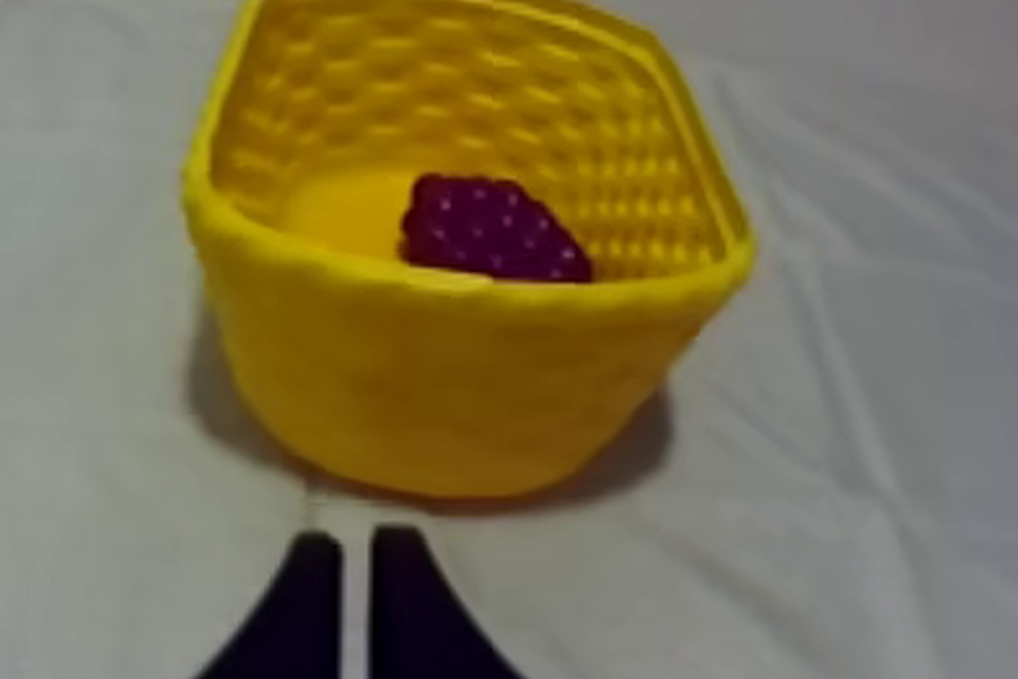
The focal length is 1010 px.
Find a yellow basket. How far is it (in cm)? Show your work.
Location: (431, 387)
Opposite edges: (185, 171), (720, 305)
Span in pixels = √((720 − 185)² + (305 − 171)²) = 552 px
True span ≈ 16.1 cm
Distance from the camera = focal length × true span / span in pixels = 1010 × 16.1 / 552 = 29.5 cm
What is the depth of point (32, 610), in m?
0.290
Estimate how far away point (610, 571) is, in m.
0.331
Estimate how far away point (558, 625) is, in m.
0.314
